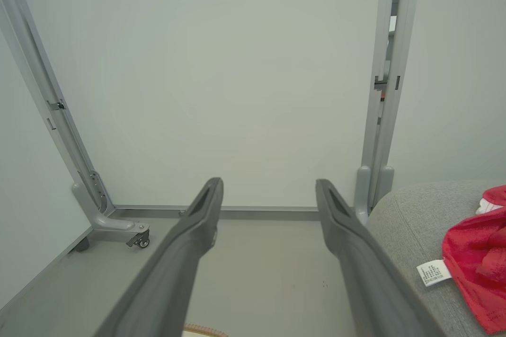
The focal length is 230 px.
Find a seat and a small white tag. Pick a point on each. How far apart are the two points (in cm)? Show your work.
Seat: at (415, 213), depth ≈ 35.1 cm
Small white tag: at (432, 270), depth ≈ 25.6 cm
Gap across the image ≈ 6.2 cm
Depth gap = 35.1 − 25.6 = 9.5 cm
Straight-line distance = √(gap across the image² + depth gap²) = √(6.2² + 9.5²) = 11.3 cm
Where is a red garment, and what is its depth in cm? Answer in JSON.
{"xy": [504, 245], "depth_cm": 23.1}
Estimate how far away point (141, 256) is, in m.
0.742
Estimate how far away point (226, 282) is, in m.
0.627
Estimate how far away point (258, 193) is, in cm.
77.9
